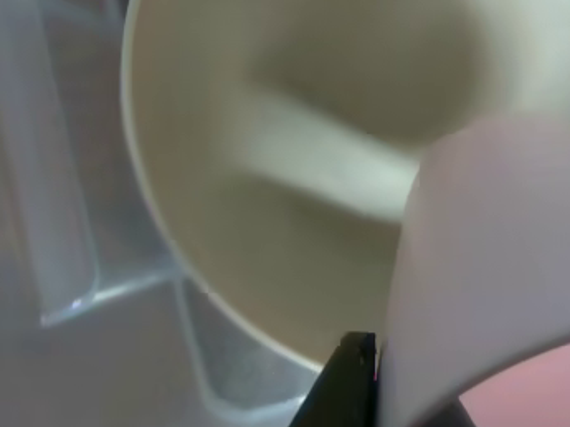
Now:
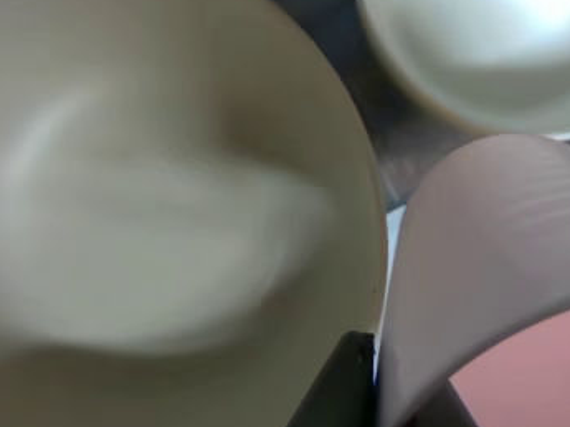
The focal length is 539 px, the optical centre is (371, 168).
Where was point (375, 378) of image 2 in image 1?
on the gripper
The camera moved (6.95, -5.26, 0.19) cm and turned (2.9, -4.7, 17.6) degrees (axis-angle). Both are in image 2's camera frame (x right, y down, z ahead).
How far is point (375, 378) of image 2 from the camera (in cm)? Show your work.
In image 1: it moves with the camera, so can't triangulate
Depth: about 7.9 cm
